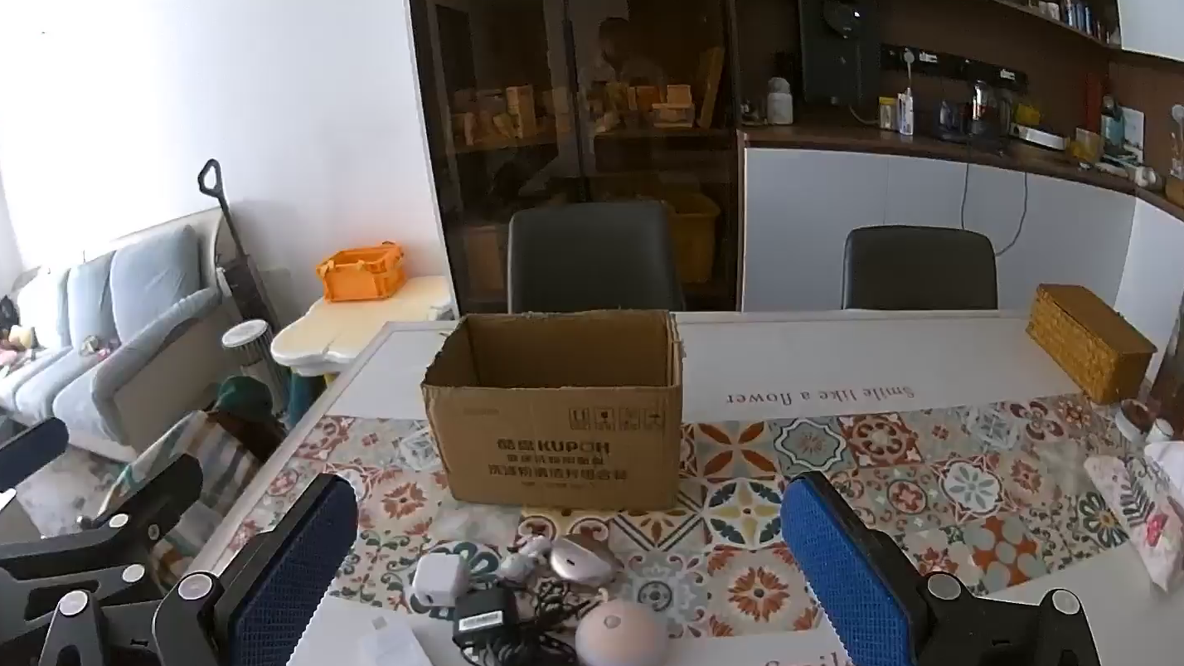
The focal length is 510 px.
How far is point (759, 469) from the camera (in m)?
0.52
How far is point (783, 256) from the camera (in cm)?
123.0
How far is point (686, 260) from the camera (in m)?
1.47
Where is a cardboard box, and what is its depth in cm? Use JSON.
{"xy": [545, 410], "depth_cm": 43.7}
